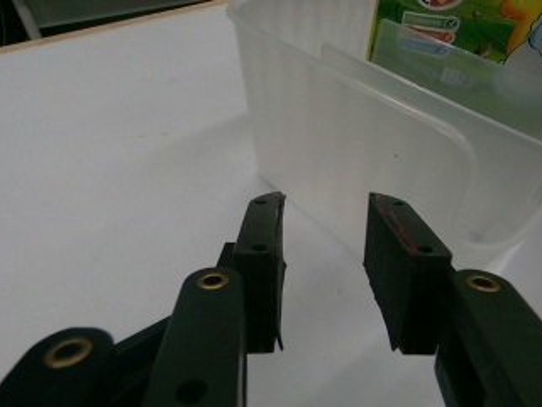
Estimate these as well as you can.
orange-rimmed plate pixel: not visible
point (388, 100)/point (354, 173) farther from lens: point (354, 173)
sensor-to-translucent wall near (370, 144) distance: 13.4 centimeters
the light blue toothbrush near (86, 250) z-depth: not found
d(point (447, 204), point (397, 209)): 3.8 centimeters
